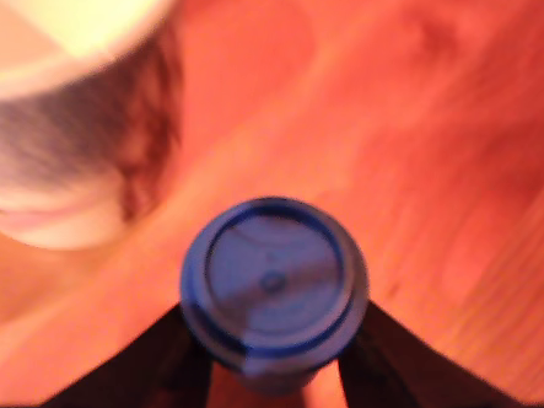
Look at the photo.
**Question:** What's the range from the camera to the table at pixel 493,122 (cm)? Number only.
**Answer:** 20.7

**Question:** How much deeper does the cup at pixel 11,48 sit in the image than the blue capsule at pixel 274,288 (cm)? Number only.
**Answer:** 6.8

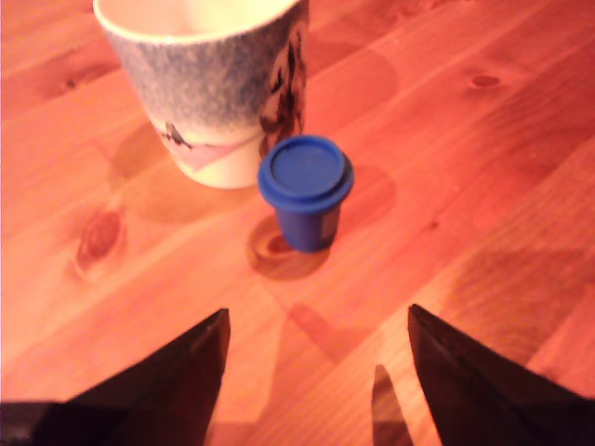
**Question:** What's the range from the camera to the cup at pixel 200,84 (cm)? Number only.
**Answer:** 15.5

**Question:** How much deeper does point 167,41 sit in the image than point 462,340 (cm)? Number only.
**Answer:** 4.1

